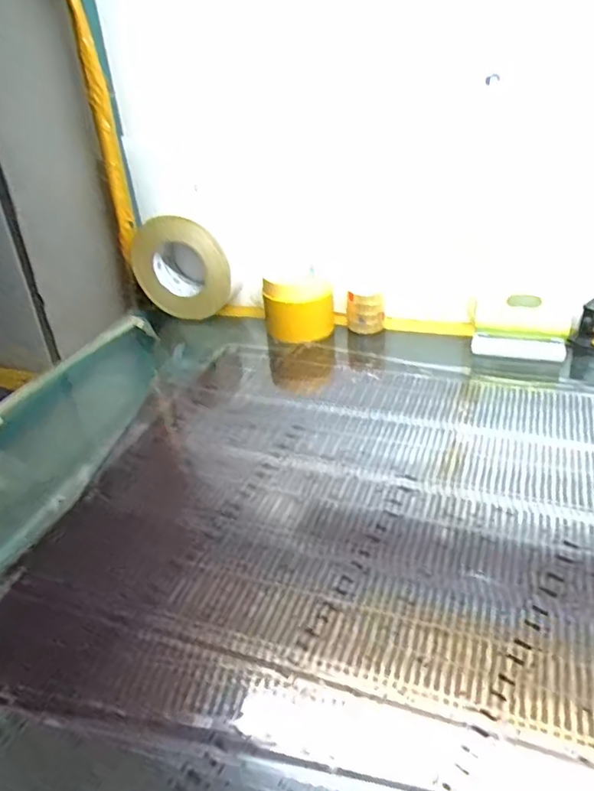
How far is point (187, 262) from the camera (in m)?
0.74
